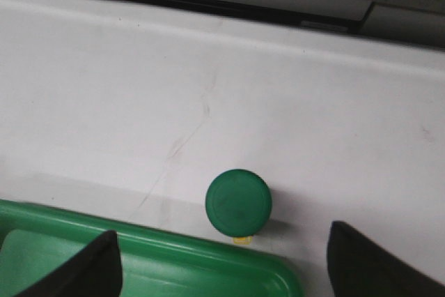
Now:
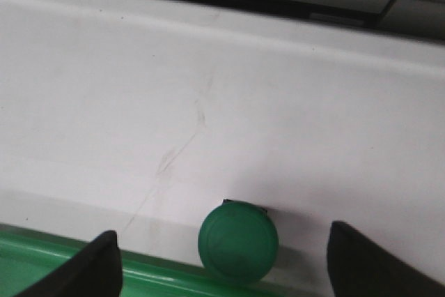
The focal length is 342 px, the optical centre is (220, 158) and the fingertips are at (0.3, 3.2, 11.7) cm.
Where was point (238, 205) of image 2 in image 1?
[239, 171]
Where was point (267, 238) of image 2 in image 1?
[263, 199]
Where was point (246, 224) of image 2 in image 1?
[245, 186]
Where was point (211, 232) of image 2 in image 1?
[216, 193]
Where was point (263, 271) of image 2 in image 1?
[259, 225]
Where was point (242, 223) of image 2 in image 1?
[241, 185]
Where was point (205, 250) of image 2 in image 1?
[211, 208]
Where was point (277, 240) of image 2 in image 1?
[271, 202]
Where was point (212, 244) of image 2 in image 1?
[216, 203]
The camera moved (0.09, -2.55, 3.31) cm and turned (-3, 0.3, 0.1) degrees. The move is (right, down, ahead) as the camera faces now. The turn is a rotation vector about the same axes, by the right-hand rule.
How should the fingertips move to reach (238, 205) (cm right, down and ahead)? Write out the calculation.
Same point in image 1: (239, 171)
Lens distortion: small
Corrected for the turn = (239, 171) rotated by (3, -0.3, -0.1) degrees = (237, 153)
Disparity in y = 153 - 205 = -52 px
Pixels from centre = 153 - 158 = -5 px
Depth = (focal length * move down - pixels from centre * move ahead) / disparity = (342 * (-2.55) - (-5) * 3.31) / (-52) = (-872.1 - (-16.55)) / (-52) = -855.55 / (-52) = 16.5 cm
Right of the camera = (x - centre x) * depth / focal length = (238 - 220) * 16.5 / 342 = 0.9 cm
Down from the camera = (y - centre y) * depth / focal length = (205 - 158) * 16.5 / 342 = 2.3 cm
Offset = (right, down, depth) - fingertips = (0.9, 2.3, 16.5) - (0.3, 3.2, 11.7) = (0.6, -0.9, 4.8) cm
Between the fingers? no
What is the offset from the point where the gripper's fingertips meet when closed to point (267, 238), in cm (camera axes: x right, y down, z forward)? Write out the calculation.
Same point in image 1: (263, 199)
Lens distortion: small
Corrected for the turn = (263, 199) rotated by (3, -0.3, -0.1) degrees = (261, 181)
Disparity in y = 181 - 238 = -57 px
Pixels from centre = 181 - 158 = 23 px
Depth = (focal length * move down - pixels from centre * move ahead) / disparity = (342 * (-2.55) - 23 * 3.31) / (-57) = (-872.1 - 76.13) / (-57) = -948.23 / (-57) = 16.6 cm
Right of the camera = (x - centre x) * depth / focal length = (267 - 220) * 16.6 / 342 = 2.3 cm
Down from the camera = (y - centre y) * depth / focal length = (238 - 158) * 16.6 / 342 = 3.9 cm
Offset = (right, down, depth) - fingertips = (2.3, 3.9, 16.6) - (0.3, 3.2, 11.7) = (2.0, 0.7, 4.9) cm
Between the fingers? no
